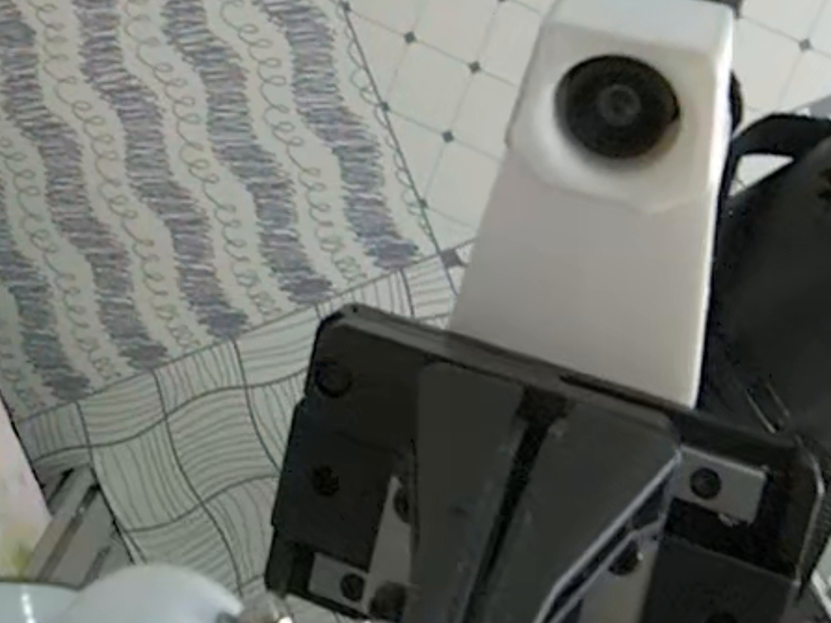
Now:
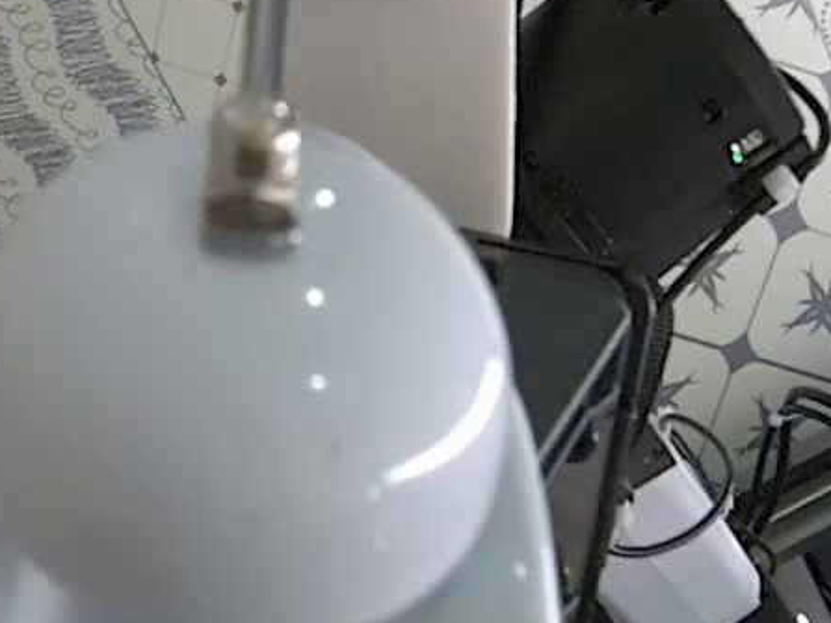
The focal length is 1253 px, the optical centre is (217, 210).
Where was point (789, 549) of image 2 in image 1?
out of view
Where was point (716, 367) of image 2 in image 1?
out of view
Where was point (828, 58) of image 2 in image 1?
out of view
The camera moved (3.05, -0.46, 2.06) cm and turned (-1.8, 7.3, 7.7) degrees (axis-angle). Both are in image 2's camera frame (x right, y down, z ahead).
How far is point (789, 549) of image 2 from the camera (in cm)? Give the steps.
In image 1: out of view, so can't triangulate
Depth by eye ≈ 76.6 cm
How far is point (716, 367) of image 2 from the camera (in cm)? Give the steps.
In image 1: out of view, so can't triangulate
Depth by eye ≈ 77.2 cm
